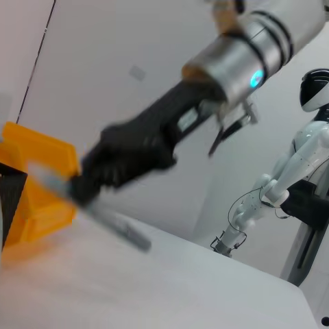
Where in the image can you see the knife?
(111, 222)

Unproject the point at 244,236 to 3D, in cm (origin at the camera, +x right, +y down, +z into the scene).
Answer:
(37.3, 33.9, 196.7)

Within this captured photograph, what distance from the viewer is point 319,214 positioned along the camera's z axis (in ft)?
6.46

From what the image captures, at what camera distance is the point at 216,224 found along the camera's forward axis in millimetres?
2524

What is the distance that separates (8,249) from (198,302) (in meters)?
0.23

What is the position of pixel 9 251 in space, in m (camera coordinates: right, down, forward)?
(-0.168, 0.095, 0.454)

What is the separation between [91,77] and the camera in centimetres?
79.6

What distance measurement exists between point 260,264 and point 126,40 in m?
2.06

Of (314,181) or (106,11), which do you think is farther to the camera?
(314,181)

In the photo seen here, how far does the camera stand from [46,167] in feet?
1.73

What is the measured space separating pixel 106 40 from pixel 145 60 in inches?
3.33

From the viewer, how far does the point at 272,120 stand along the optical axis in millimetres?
2445

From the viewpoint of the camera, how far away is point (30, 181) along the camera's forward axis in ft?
1.73

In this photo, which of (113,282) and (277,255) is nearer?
(113,282)

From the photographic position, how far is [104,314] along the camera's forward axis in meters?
0.39

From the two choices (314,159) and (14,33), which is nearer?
(14,33)

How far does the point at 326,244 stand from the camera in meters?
1.93

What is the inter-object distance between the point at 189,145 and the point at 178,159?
0.116 ft
